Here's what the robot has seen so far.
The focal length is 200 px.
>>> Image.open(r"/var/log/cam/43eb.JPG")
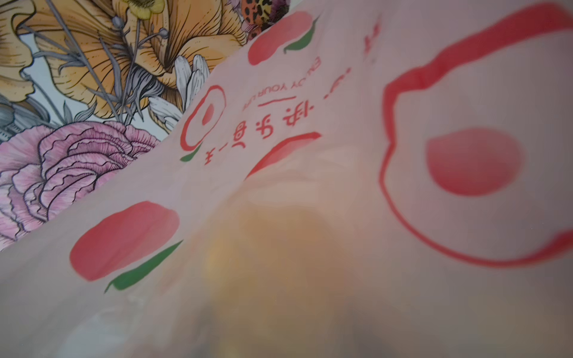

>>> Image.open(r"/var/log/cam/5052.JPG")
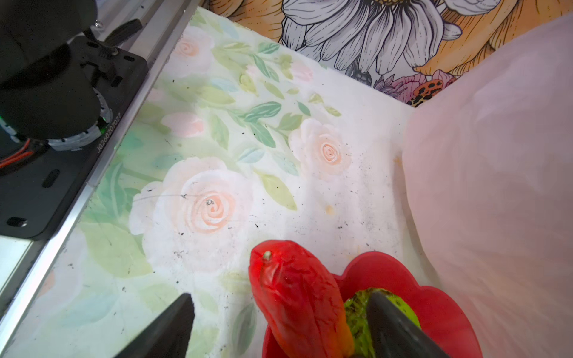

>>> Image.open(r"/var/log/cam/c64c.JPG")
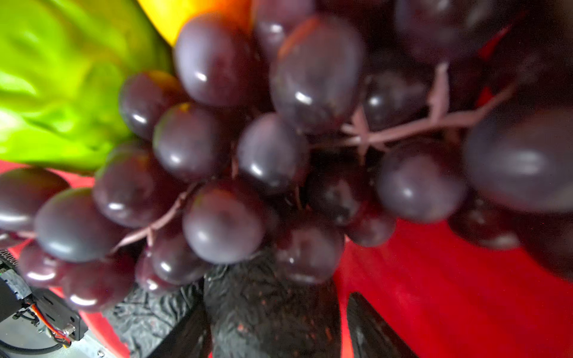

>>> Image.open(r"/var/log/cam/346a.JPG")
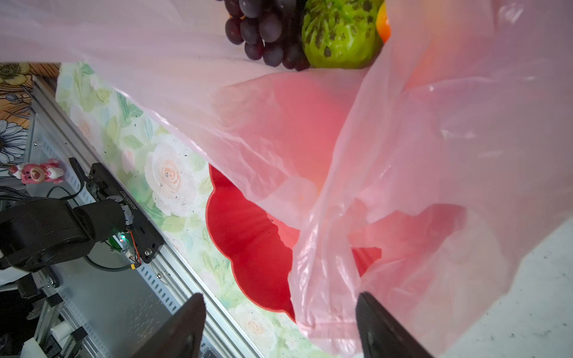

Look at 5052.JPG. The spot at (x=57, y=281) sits 148 millimeters from the camera.
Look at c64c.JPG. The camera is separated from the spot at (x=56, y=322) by 242 millimeters.
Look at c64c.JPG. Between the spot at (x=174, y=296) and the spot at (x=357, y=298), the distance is 76 millimeters.
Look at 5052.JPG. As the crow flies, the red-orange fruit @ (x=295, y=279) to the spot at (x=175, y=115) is 220 millimeters.
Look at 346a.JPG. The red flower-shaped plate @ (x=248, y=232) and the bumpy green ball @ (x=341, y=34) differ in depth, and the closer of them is the bumpy green ball.
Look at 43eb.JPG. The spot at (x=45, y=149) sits 336 millimeters from the camera.
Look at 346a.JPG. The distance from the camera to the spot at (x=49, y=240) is 264 millimeters.
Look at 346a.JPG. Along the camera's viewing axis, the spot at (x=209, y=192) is 307 millimeters out.
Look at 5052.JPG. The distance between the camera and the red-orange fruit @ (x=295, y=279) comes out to 95 millimeters.
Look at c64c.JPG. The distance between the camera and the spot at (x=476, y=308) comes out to 75 millimeters.
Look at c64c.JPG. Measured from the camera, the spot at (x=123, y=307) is 84 millimeters away.
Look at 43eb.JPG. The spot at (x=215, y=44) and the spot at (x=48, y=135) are 325 millimeters apart.
